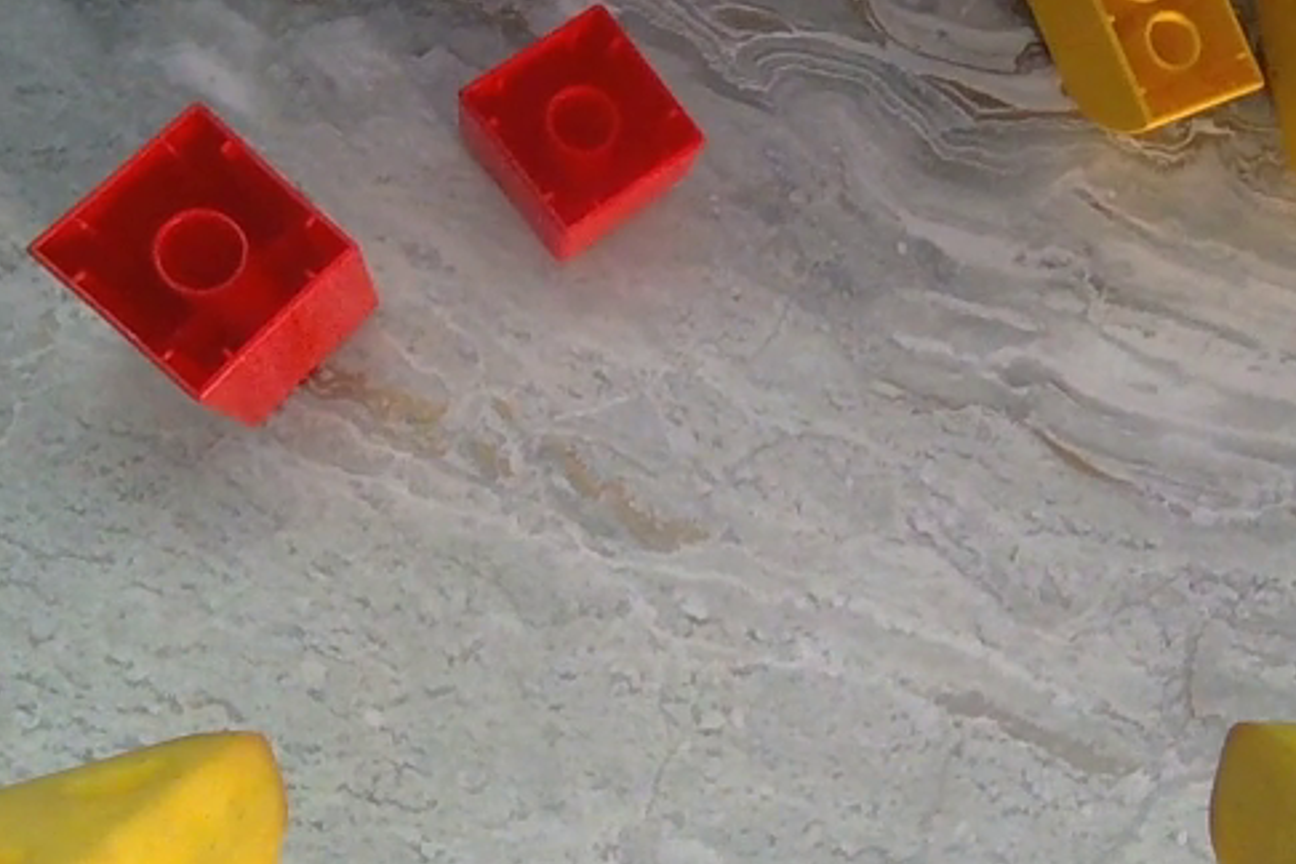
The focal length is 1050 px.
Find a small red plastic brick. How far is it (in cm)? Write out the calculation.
Location: (196, 249)
Edges: (113, 176), (318, 362)
Apparent size = √((318 - 113)² + (362 - 176)²) = 277 px
True size ≈ 4.3 cm
Depth = focal length · true size / apparent size = 1050 · 4.3 / 277 = 16.3 cm
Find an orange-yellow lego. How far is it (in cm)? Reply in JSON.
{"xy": [1137, 22], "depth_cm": 21.8}
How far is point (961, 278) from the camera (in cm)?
22.3
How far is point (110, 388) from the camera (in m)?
0.18
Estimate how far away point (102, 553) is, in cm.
17.9
